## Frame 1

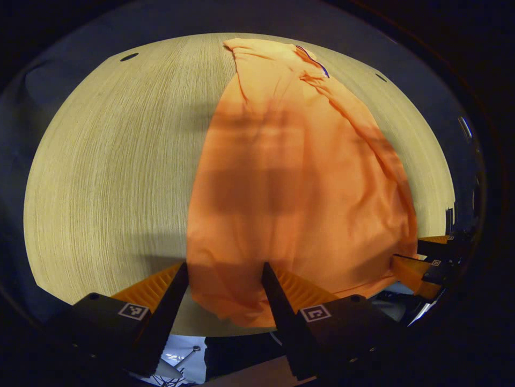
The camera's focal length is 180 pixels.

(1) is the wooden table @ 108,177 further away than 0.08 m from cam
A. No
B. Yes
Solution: B.
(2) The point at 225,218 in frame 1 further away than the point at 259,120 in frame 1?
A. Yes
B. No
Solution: B.
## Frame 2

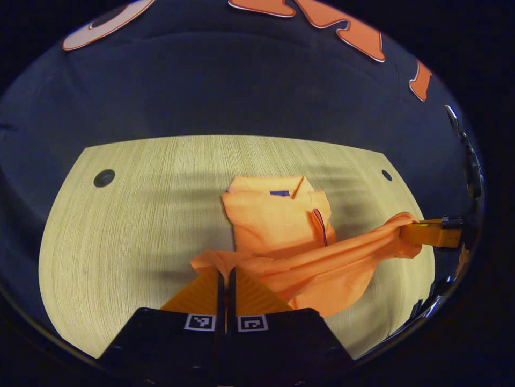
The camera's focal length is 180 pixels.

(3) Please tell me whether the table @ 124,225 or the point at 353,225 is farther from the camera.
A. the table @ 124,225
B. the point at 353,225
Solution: B.
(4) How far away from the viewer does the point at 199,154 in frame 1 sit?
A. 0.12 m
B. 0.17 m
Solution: B.
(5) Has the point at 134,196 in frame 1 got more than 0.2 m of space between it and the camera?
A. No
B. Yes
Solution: A.
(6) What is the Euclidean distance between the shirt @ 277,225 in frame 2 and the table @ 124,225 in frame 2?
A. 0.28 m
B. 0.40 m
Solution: A.
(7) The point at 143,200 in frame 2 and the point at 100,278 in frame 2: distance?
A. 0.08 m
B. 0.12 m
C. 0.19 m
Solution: C.
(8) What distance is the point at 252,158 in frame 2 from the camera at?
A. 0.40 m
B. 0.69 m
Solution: A.
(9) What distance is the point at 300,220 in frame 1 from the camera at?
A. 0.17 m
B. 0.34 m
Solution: A.
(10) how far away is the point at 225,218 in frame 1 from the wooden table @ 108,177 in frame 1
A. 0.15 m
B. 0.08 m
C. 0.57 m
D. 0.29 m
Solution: A.
